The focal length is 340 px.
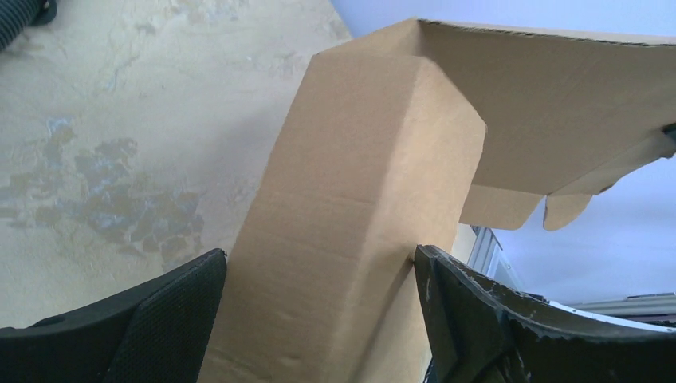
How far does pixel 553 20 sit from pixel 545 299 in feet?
2.19

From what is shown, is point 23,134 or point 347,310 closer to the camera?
point 347,310

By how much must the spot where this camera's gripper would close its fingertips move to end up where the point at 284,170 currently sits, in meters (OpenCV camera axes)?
(-0.018, -0.035, 0.005)

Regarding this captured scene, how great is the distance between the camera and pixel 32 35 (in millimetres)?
326

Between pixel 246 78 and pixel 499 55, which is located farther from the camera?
pixel 246 78

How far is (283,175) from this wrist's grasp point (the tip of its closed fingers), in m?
0.04

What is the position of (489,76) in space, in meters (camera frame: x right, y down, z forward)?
(0.089, -0.071, 0.206)

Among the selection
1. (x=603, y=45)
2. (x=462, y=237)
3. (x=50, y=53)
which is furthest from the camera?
(x=462, y=237)

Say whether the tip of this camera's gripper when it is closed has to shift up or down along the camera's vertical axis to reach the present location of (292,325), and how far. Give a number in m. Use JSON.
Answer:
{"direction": "down", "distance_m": 0.026}

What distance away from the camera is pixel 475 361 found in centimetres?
9.1

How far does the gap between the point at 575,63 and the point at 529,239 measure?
73.4 centimetres

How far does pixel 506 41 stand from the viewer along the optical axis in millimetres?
176

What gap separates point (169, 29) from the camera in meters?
0.43

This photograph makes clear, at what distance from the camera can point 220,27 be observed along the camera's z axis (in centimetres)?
48.3

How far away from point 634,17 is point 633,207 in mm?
352

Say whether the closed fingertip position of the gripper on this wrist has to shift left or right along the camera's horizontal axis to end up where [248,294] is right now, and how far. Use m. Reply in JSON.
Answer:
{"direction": "left", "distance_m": 0.031}

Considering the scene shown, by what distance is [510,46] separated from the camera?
179mm

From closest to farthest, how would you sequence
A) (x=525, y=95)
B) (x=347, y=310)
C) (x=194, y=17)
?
1. (x=347, y=310)
2. (x=525, y=95)
3. (x=194, y=17)

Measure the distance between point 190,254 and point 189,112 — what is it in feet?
0.57

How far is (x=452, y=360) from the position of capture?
108 mm

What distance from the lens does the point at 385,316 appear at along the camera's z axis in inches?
5.58

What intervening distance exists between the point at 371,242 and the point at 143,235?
0.969ft

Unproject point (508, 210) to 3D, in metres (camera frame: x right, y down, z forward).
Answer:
(0.201, 0.019, 0.416)

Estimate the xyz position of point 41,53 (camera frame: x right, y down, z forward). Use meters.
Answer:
(-0.290, -0.135, 0.327)

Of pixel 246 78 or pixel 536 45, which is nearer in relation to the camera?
pixel 536 45

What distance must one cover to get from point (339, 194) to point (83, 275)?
28.5 cm

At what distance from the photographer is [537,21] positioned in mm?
592
